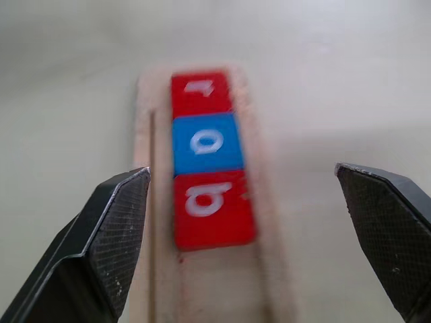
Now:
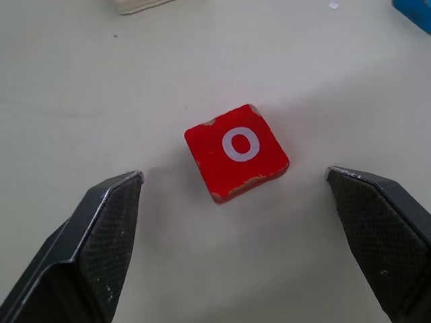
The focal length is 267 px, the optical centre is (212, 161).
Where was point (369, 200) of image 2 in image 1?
on the gripper
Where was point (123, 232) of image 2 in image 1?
on the gripper
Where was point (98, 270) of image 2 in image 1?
on the gripper
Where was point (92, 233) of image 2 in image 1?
on the gripper
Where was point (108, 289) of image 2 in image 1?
on the gripper
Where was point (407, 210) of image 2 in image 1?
on the gripper
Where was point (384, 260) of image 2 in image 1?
on the gripper
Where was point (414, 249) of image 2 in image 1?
on the gripper
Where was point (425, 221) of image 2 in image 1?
on the gripper
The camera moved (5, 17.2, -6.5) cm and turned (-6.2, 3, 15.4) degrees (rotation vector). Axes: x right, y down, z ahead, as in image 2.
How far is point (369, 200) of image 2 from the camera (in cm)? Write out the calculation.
Same point in image 1: it moves with the camera, so can't triangulate
Depth by eye ≈ 7.5 cm
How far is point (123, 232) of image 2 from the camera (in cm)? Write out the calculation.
Same point in image 1: it moves with the camera, so can't triangulate
Depth by eye ≈ 7.9 cm
